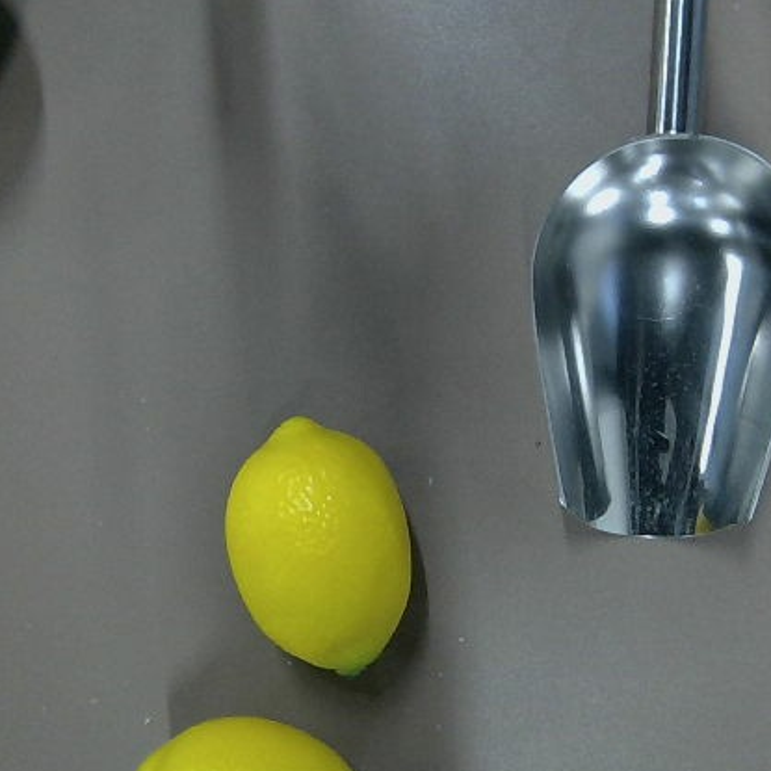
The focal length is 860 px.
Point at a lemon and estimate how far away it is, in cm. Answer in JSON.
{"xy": [320, 550], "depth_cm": 28.7}
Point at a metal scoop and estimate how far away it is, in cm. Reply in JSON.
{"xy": [675, 251], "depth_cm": 29.8}
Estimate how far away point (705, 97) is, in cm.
34.3
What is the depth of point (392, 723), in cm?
34.5
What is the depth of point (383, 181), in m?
0.35
